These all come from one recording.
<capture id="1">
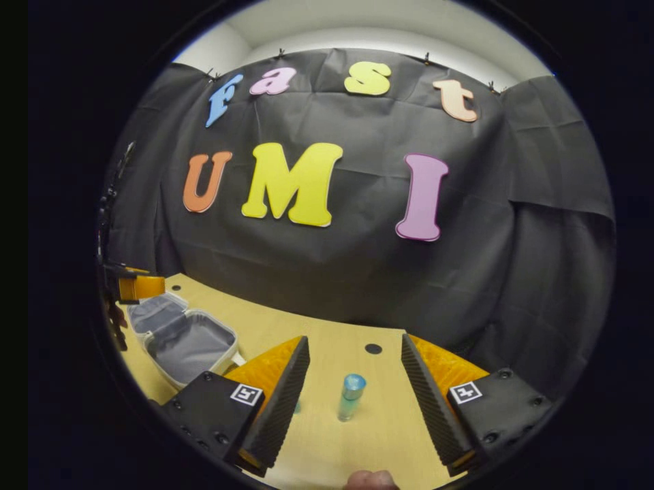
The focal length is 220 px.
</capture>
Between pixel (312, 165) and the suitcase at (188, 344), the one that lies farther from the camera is pixel (312, 165).
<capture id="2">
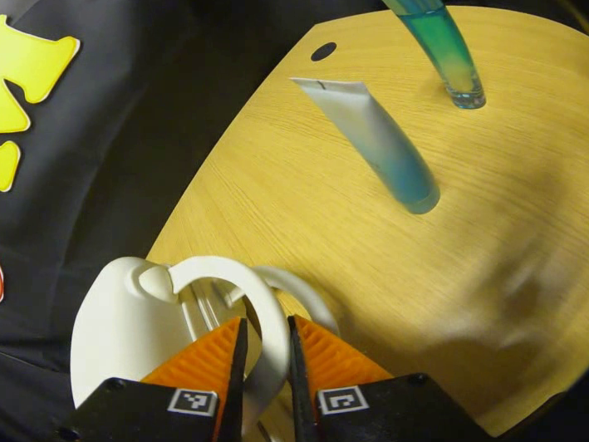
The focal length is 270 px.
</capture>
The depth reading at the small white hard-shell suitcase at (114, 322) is 12.1 cm.
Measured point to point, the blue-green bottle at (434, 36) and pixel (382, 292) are 19.4 cm apart.
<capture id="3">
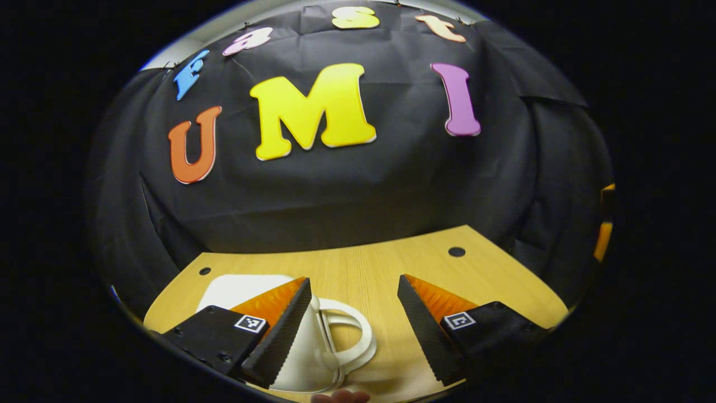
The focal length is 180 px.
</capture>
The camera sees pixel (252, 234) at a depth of 52.1 cm.
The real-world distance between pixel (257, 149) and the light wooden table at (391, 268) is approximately 52.2 cm.
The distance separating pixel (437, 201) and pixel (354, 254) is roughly 31.4 cm.
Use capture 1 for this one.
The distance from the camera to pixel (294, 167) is 71.7 cm.
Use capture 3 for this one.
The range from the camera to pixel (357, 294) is 34.9 cm.
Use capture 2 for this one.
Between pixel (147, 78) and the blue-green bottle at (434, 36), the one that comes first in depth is the blue-green bottle at (434, 36).
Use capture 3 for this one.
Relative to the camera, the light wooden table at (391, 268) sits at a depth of 42.1 cm.
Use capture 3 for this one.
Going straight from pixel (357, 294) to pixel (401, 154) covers 41.1 cm.
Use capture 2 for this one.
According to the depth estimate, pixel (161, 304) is 14.9 cm from the camera.
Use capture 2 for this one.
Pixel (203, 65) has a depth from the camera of 38.5 cm.
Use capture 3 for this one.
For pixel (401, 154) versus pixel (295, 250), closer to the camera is pixel (401, 154).
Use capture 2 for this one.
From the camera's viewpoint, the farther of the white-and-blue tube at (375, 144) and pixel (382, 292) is pixel (382, 292).
